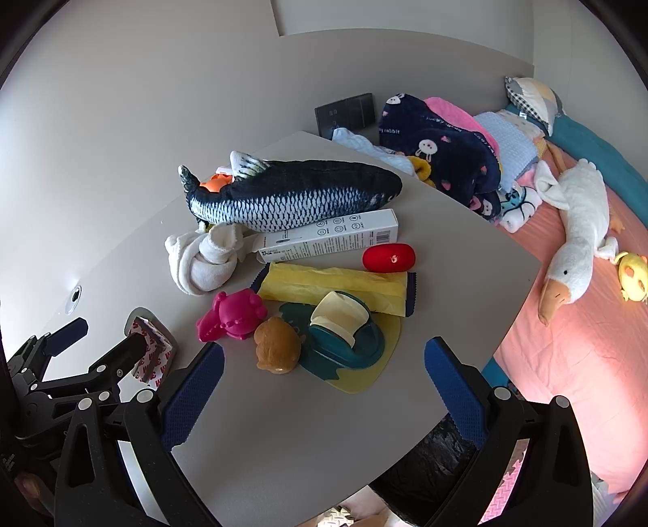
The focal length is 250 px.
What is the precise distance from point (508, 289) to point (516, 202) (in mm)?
546

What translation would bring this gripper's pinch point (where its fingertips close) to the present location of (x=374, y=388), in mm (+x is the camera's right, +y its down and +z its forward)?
(38, 54, 47)

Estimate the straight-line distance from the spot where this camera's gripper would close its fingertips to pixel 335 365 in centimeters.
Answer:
7.4

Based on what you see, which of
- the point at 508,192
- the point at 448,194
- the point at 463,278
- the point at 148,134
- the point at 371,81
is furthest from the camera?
the point at 508,192

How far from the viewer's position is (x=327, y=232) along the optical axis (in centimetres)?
23.9

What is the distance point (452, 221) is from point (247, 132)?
386 millimetres

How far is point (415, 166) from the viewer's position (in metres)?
0.42

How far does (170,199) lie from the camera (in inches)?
15.12

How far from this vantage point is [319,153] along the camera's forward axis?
15.32 inches

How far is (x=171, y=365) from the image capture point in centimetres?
20.7

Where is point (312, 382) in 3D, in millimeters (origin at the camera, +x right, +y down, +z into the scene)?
(-10, 89, 187)

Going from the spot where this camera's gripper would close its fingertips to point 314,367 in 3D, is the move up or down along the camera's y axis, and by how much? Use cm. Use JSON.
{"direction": "down", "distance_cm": 4.1}

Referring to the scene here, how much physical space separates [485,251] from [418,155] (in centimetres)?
30.6

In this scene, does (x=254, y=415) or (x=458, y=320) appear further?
(x=458, y=320)

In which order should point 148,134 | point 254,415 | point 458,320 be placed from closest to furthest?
point 254,415 < point 458,320 < point 148,134

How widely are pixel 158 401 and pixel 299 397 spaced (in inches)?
5.37

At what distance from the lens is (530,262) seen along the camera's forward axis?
211 mm

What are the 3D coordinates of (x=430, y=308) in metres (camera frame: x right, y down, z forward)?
(0.095, 0.032, 0.207)

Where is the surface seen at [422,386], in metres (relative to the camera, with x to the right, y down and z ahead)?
(0.077, 0.090, 0.170)

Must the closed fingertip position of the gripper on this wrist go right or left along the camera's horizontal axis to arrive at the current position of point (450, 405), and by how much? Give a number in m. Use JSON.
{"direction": "right", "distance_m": 0.047}

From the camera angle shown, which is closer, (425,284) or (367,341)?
(367,341)

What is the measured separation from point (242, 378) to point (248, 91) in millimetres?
449

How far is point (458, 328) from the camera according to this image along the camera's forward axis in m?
0.19

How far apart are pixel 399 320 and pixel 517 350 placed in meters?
0.71

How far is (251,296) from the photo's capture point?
7.95 inches

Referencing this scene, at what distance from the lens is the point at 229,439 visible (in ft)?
0.54

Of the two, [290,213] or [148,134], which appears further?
[148,134]
